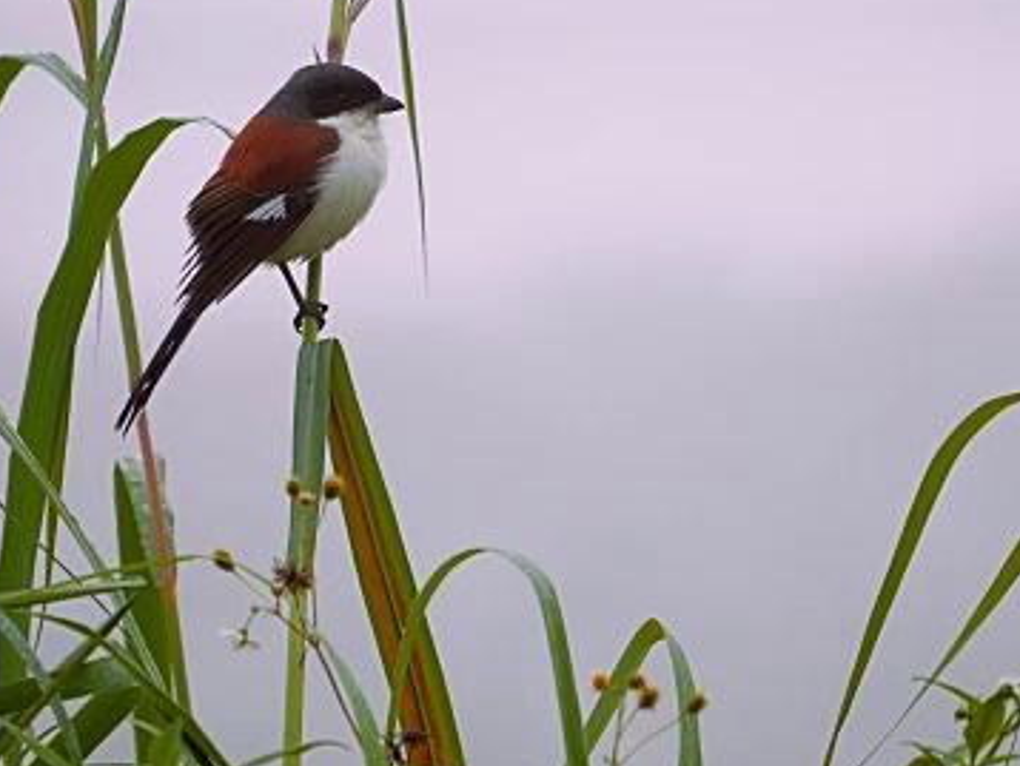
For the log: distance between the perching bird at <280, 197> and the green leaf at <61, 360>? 0.34 metres
Let's figure out how wide the perching bird at <280, 197> is. 0.07 metres
Let me know the depth of the green leaf at <61, 360>. 1.08 metres
How long is the perching bird at <280, 197> in actual size? 0.20 metres
Give me the depth of the perching bird at <280, 197>. 1.42 metres
